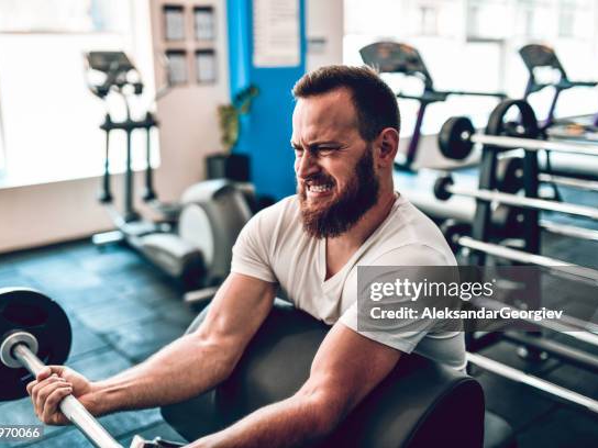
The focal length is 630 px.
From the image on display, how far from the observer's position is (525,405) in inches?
85.8

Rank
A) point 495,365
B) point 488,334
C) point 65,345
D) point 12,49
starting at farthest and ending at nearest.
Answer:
point 12,49, point 488,334, point 495,365, point 65,345

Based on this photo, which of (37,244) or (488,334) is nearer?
(488,334)

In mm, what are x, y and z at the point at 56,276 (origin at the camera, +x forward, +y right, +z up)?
(3484, -1350, -291)

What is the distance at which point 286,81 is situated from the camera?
14.5ft

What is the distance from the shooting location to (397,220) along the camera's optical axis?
1.33 meters

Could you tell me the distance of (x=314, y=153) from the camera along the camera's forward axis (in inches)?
52.2

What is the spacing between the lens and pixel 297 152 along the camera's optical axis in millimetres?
1365

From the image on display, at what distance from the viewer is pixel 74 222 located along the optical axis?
4.12 m

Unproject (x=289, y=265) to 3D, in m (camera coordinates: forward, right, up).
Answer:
(1.44, -0.02, -0.09)

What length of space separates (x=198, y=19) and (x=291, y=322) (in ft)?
11.2

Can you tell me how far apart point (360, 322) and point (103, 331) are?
1897 mm

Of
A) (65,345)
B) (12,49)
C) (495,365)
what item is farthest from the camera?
(12,49)

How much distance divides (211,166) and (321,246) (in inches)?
126

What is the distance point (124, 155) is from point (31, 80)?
81cm

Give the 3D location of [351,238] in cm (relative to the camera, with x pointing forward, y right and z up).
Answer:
(136, 11, -3)

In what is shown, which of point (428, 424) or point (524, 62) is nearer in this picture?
point (428, 424)

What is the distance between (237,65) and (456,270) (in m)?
3.28

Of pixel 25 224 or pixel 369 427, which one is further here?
pixel 25 224

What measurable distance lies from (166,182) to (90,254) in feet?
2.72

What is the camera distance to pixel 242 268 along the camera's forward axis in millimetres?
1500

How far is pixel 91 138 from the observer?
426cm

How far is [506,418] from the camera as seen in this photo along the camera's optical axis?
2090mm
